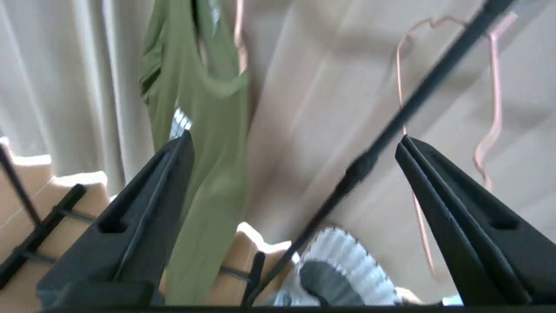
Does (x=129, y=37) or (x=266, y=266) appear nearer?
(x=129, y=37)

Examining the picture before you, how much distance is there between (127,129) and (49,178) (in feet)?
1.433

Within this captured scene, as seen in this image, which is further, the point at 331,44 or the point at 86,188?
the point at 86,188

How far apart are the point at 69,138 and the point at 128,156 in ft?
0.565

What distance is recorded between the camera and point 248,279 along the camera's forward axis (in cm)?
101.5

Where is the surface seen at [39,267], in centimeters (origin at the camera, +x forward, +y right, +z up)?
(83.6, -71.3, -33.6)

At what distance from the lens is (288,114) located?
28.76 inches

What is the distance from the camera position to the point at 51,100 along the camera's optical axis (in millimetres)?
740

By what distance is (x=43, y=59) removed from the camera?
2.098 feet

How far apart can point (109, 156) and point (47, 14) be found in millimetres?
492

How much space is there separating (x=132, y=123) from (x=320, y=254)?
2.258ft

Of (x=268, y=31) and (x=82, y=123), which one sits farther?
(x=82, y=123)

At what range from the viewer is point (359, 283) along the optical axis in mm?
846

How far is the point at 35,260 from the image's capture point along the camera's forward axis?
84.0cm

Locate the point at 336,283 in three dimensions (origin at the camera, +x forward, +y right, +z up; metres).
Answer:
(0.877, 0.190, -0.400)

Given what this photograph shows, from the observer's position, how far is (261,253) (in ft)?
3.579

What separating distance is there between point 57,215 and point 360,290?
1.013m

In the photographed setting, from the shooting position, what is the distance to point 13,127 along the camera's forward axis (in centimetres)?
86.6

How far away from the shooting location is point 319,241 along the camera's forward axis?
2.823 ft

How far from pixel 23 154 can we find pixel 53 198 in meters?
0.192

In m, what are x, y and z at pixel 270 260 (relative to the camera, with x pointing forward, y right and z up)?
(1.089, -0.021, -0.404)
